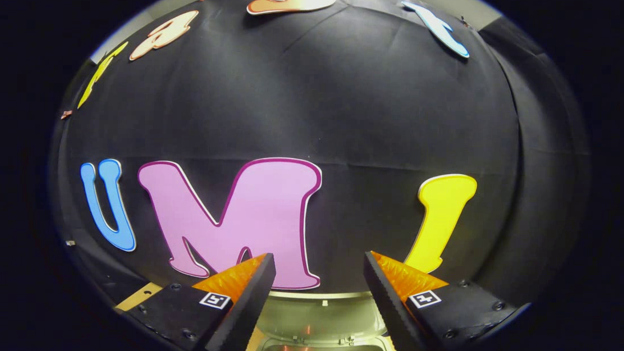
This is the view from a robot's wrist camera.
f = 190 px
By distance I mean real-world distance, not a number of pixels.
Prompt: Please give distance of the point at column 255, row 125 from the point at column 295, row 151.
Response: 7.1cm.

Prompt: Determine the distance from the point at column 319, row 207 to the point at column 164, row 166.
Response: 27.4cm.

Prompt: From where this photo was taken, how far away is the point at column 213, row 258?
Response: 28.0cm.

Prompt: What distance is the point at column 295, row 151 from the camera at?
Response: 24.8cm.

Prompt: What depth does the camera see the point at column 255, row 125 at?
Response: 23.9cm.

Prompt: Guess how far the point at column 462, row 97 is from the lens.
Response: 23.8cm.

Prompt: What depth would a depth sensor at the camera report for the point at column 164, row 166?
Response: 23.7cm.

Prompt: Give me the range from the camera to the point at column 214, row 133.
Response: 23.8cm.

